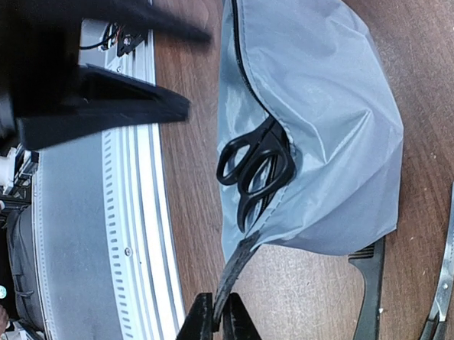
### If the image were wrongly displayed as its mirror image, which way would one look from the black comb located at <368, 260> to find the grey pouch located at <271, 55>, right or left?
right

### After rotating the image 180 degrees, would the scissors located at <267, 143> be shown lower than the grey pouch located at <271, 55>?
no

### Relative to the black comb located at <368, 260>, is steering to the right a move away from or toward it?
toward

